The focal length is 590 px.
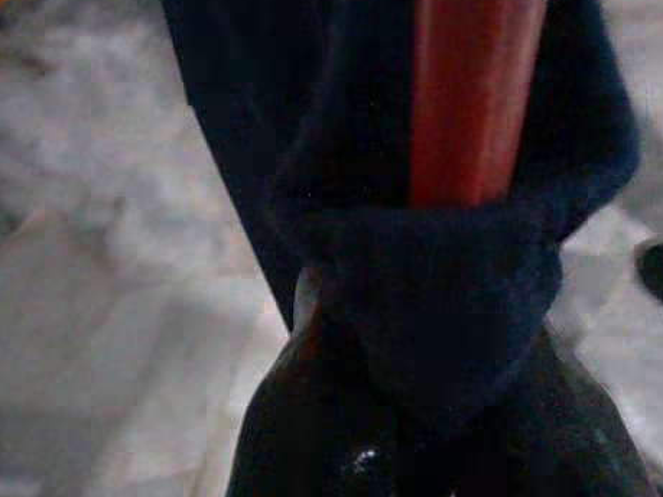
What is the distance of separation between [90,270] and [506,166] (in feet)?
2.739

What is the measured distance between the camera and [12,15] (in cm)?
93.2

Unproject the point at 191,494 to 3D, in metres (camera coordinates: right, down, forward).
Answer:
(-0.164, 0.289, 0.700)

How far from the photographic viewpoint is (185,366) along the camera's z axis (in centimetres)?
74.3

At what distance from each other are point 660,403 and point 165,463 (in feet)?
1.844

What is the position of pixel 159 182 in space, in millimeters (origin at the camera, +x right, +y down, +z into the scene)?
(-232, -89, 809)

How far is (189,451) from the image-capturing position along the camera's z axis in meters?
0.713

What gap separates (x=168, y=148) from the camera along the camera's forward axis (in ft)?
2.673

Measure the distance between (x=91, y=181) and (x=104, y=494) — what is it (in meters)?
0.413

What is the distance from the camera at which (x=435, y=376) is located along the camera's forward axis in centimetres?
5.9

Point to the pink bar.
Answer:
(475, 55)

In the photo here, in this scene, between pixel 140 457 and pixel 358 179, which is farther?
pixel 140 457

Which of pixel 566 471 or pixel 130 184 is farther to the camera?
pixel 130 184

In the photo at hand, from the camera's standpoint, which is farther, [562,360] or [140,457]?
[140,457]

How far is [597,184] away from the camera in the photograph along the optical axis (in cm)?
5.9

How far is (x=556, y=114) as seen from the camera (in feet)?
0.202

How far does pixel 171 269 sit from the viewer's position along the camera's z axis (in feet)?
2.555
